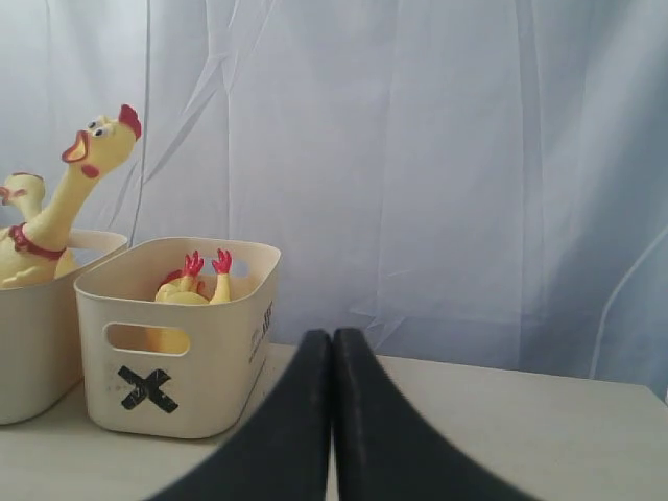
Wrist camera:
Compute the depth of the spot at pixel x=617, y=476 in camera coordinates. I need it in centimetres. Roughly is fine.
49

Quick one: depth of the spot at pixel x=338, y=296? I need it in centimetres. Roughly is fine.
83

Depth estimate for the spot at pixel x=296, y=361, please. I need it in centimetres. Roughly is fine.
10

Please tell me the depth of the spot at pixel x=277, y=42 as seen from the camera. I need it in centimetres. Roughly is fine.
77

